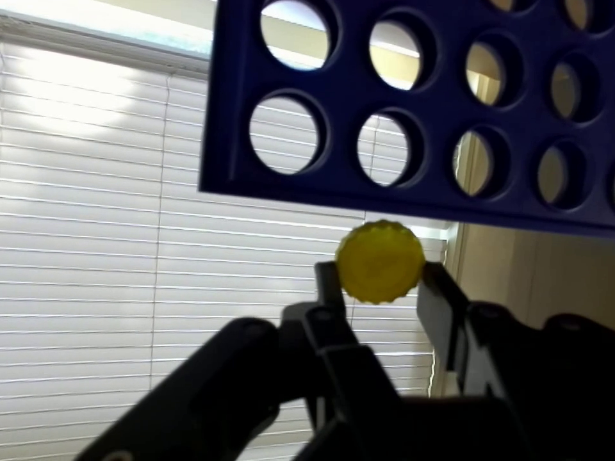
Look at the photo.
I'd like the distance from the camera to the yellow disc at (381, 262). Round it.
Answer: 16 centimeters, roughly.
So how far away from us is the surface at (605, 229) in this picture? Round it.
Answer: Around 19 centimeters.
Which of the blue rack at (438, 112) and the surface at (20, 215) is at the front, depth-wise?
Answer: The nearer one is the blue rack at (438, 112).
